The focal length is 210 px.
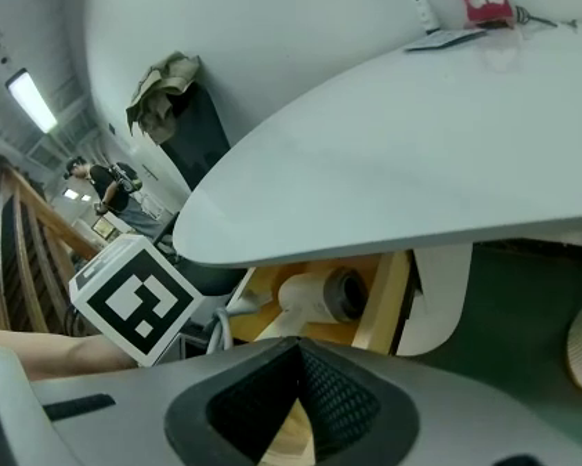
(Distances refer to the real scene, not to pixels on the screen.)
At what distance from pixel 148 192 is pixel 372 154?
155.54 inches

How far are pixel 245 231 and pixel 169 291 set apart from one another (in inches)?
2.66

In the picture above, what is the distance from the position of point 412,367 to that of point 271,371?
0.194ft

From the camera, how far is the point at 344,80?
1.157 ft

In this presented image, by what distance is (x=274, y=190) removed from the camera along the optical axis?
0.167 metres

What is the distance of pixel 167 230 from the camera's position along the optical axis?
100.0 cm

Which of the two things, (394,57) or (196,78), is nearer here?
(394,57)

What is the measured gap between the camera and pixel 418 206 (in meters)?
0.077

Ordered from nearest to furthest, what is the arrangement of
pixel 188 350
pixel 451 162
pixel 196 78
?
pixel 451 162, pixel 188 350, pixel 196 78

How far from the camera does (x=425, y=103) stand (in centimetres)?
13.2

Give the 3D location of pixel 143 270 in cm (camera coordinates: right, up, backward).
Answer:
(-9.7, -2.4, -11.9)

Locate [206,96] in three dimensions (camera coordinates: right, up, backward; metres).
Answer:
(-0.309, 0.501, -0.658)

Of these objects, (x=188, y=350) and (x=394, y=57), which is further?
(x=394, y=57)

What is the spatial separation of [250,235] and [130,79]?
1772mm

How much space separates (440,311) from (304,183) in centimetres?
40.9

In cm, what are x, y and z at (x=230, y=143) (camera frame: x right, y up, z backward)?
(-32.1, 47.4, -103.4)

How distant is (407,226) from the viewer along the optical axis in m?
0.074

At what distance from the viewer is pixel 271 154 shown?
248 mm

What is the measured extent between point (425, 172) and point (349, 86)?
30.2 cm

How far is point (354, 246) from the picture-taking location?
0.281 feet

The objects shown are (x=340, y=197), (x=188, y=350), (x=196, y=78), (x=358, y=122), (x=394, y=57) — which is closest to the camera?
(x=340, y=197)

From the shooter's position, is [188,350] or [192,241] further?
[192,241]

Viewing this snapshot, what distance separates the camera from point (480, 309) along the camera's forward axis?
0.518 m
